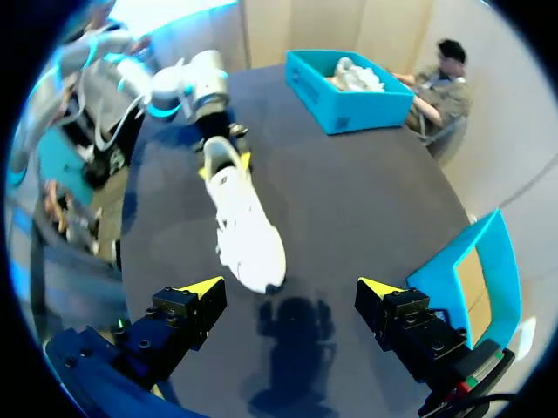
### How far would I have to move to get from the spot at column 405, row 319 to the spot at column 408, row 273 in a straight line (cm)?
Around 33.6 cm

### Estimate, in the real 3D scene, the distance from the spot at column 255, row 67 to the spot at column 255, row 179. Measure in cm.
Around 184.5 cm

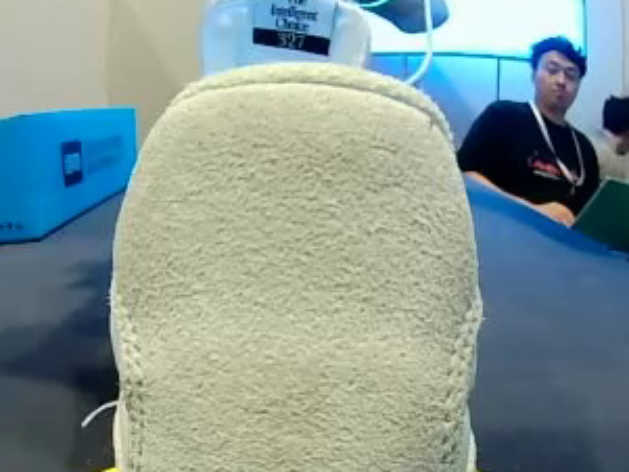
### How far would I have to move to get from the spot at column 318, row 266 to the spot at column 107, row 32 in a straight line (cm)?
Around 298.7 cm

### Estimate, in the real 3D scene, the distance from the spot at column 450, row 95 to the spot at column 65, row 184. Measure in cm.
Around 191.5 cm

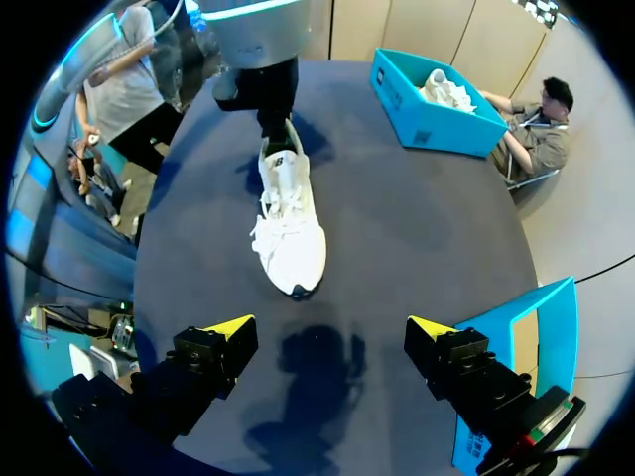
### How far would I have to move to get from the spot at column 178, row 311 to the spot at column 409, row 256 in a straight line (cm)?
Around 43.6 cm

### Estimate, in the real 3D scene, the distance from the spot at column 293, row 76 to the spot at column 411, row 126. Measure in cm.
Around 30.6 cm

